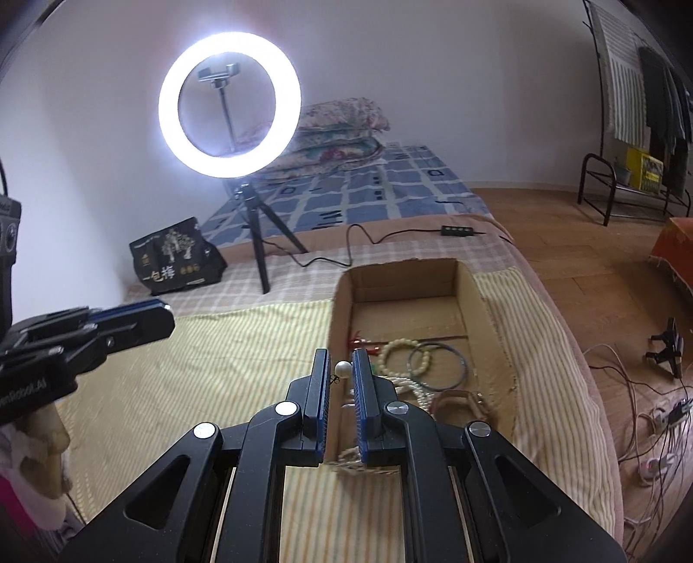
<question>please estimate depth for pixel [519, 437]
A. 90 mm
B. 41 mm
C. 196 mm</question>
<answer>C</answer>
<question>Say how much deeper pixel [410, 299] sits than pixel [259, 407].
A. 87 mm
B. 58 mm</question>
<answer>A</answer>
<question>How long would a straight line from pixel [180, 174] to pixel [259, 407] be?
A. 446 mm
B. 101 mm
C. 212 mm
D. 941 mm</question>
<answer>D</answer>
